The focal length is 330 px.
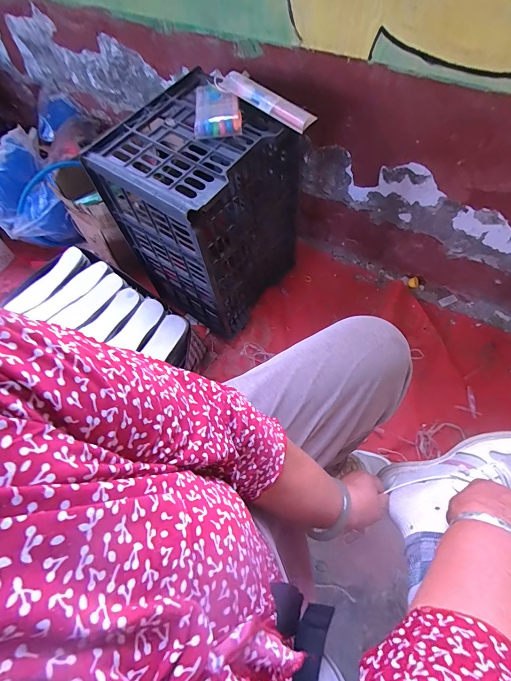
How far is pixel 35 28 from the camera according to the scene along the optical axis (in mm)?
1114

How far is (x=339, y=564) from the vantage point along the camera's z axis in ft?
2.303

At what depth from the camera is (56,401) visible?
0.155m

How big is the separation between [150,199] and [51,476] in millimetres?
523

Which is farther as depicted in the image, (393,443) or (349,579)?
(393,443)

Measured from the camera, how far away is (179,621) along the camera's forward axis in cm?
14.2

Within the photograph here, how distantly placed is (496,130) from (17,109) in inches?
80.00

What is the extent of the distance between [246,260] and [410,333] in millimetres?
504

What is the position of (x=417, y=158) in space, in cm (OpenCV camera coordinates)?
(34.7, -38.9, 70.7)

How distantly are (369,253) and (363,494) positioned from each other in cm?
76.3

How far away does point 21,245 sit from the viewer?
3.821 ft

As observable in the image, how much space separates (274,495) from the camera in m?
0.345

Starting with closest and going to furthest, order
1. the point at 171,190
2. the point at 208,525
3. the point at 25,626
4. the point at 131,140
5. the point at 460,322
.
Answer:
the point at 25,626, the point at 208,525, the point at 171,190, the point at 131,140, the point at 460,322

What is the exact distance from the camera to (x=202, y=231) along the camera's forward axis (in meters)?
0.570

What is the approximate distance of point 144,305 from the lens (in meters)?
0.768

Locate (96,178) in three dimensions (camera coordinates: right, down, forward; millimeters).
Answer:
(-311, -318, 649)

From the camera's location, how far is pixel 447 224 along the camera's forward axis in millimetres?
796

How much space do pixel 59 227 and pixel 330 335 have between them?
1.019 metres

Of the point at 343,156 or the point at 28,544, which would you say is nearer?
the point at 28,544

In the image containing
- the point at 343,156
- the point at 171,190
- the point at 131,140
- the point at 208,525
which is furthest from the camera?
the point at 343,156

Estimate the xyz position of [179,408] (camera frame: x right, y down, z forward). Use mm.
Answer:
(-55, 50, 239)

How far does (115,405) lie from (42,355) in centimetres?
4.5
